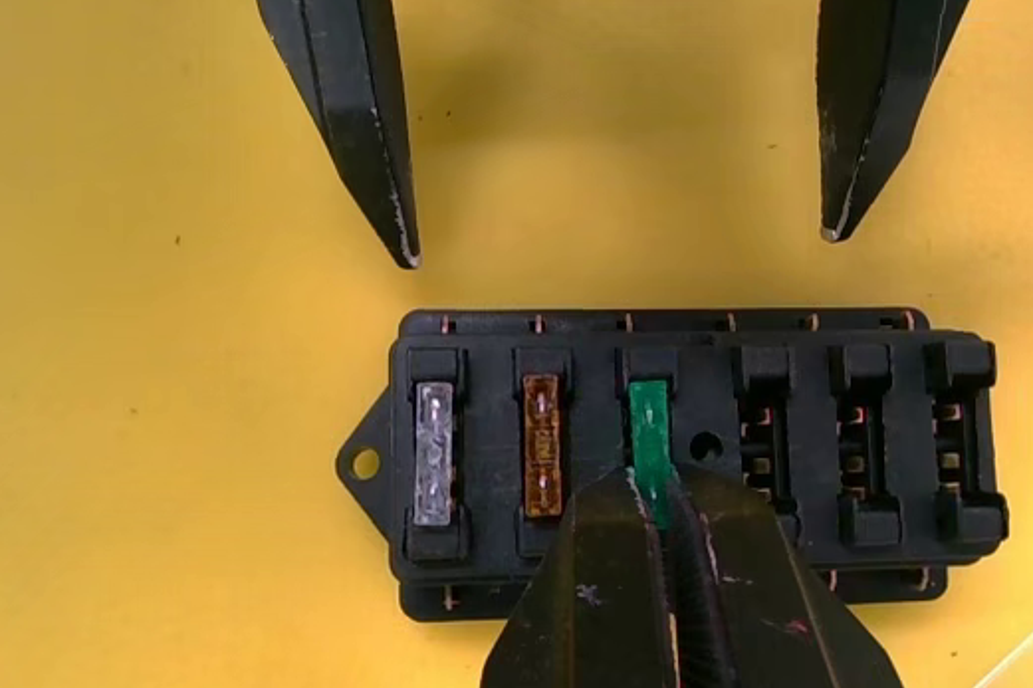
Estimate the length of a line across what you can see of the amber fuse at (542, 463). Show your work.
Actual span ≈ 2.0 cm
Endpoints: (541, 375), (543, 516)
Span in pixels = √((543 − 541)² + (516 − 375)²) = 141 px
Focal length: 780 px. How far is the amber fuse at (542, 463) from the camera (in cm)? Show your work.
Distance = focal length × actual span / span in pixels = 780 × 2.0 / 141 = 11.1 cm
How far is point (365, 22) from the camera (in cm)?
10.9
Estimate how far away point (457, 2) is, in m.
0.148
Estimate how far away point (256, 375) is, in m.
0.136
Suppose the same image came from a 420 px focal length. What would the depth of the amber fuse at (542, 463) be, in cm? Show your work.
Distance = focal length × actual span / span in pixels = 420 × 2.0 / 141 = 6.0 cm
